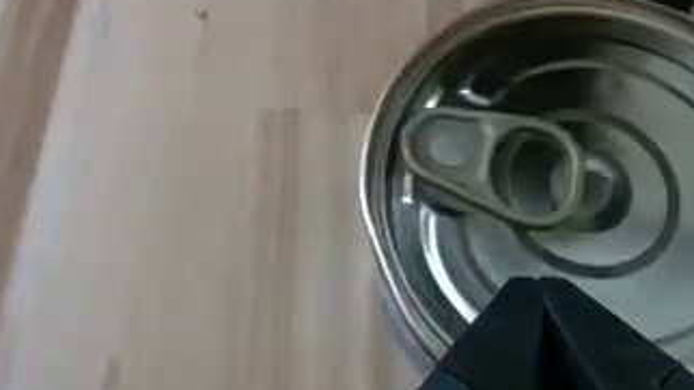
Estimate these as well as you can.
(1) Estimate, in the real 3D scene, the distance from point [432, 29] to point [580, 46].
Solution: I get 60 millimeters.
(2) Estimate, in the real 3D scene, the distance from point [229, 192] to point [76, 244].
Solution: I get 33 millimeters.
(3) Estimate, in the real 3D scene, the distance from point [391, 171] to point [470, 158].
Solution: I get 15 millimeters.
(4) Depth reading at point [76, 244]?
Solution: Somewhere near 162 millimeters.
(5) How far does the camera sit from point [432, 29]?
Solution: Approximately 184 millimeters.
